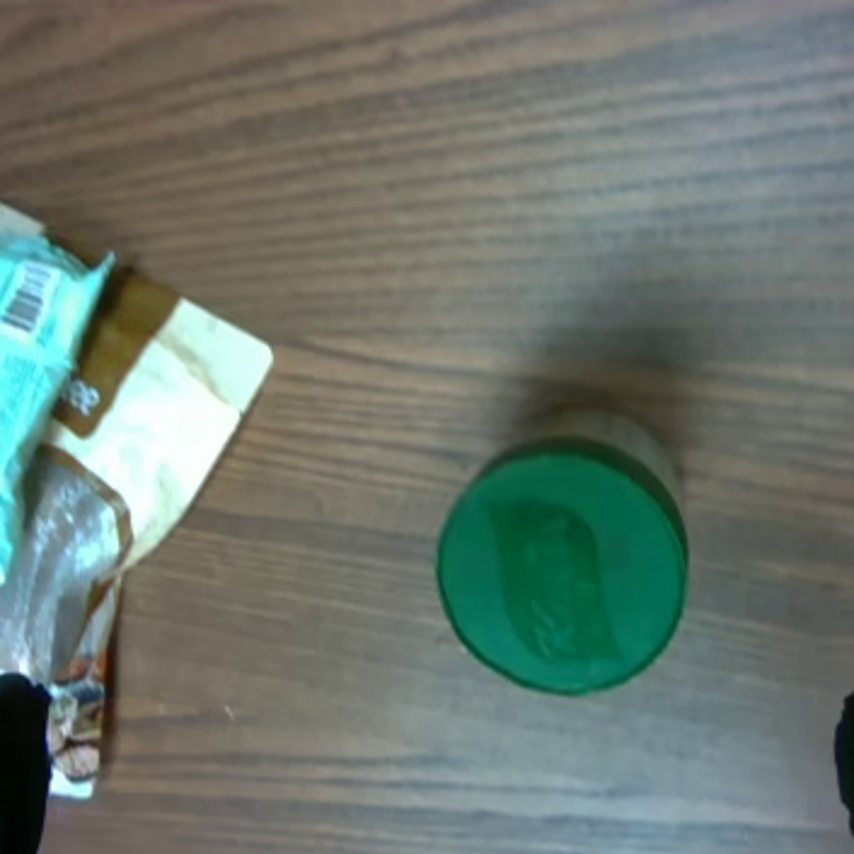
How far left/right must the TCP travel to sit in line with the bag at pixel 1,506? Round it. left 17 cm
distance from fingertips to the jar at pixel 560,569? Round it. 11 cm
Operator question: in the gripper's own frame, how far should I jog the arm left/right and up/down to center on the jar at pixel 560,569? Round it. right 2 cm, then down 4 cm
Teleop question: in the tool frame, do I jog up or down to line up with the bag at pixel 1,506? down
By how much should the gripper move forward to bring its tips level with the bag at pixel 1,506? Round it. 17 cm
